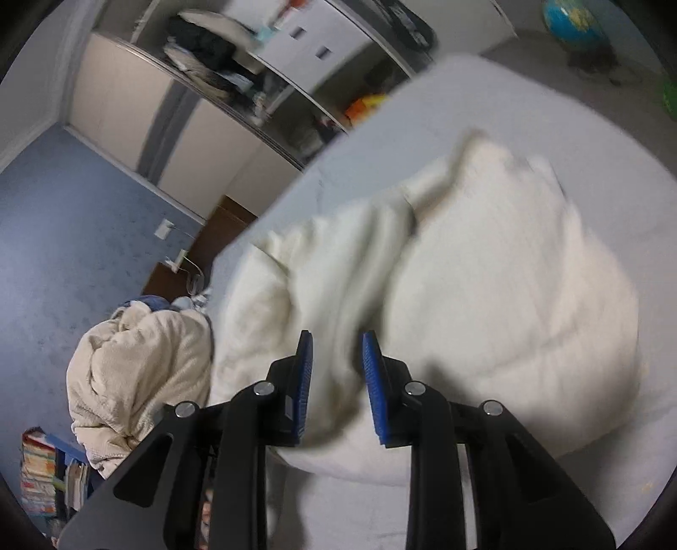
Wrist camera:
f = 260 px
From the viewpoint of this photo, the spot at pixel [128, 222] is 138.8 centimeters away.
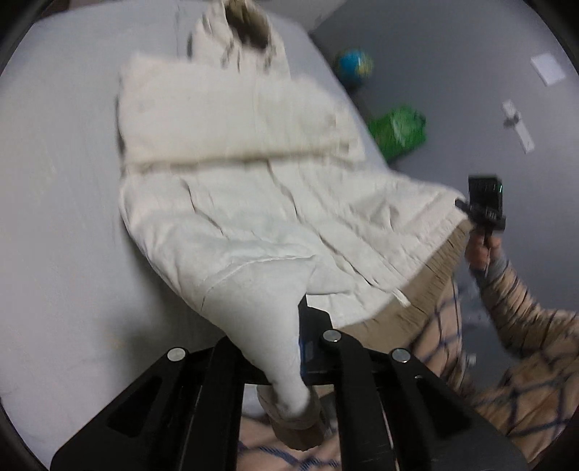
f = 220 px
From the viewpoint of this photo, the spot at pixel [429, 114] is 121.6 centimeters away.
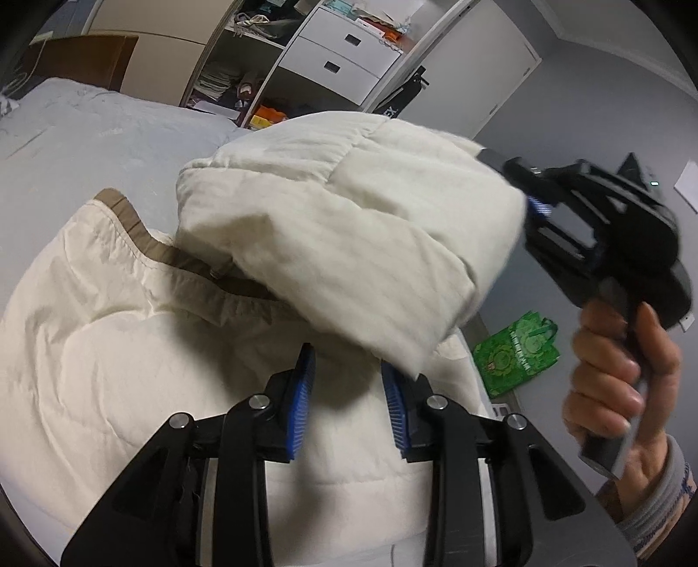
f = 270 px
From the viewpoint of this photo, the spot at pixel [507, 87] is 142.0 centimeters away.
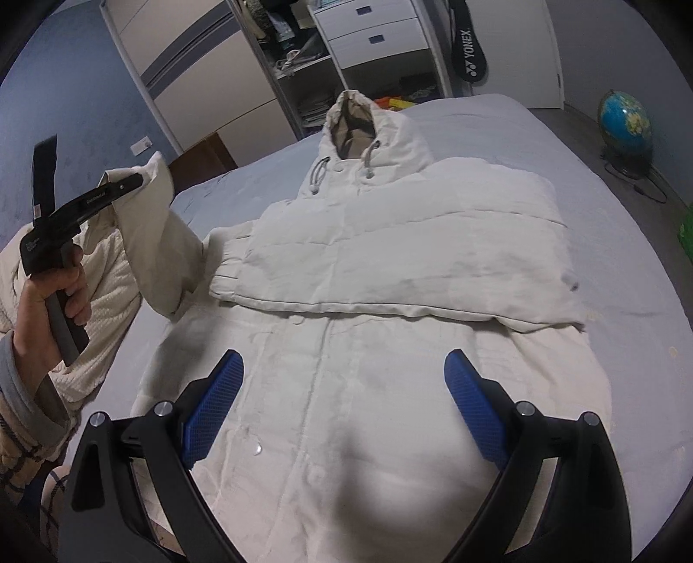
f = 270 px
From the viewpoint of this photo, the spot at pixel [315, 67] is 116.2 centimeters away.
